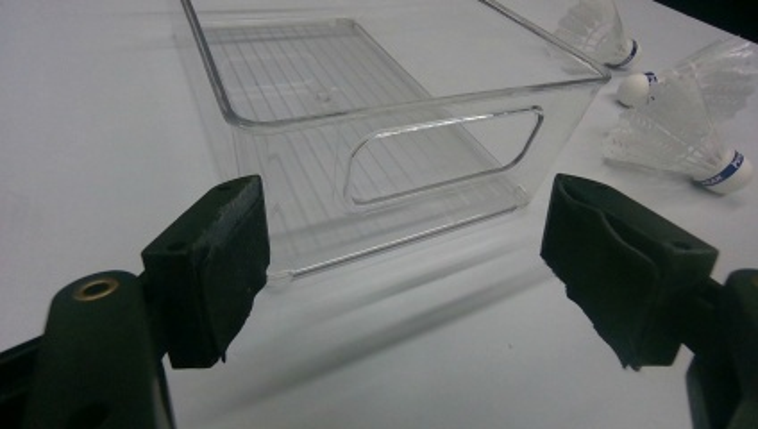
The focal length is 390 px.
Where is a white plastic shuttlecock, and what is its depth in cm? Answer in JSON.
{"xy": [664, 136], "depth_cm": 23.8}
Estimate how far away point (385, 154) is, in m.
0.230
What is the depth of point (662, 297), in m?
0.071
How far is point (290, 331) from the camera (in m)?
0.147
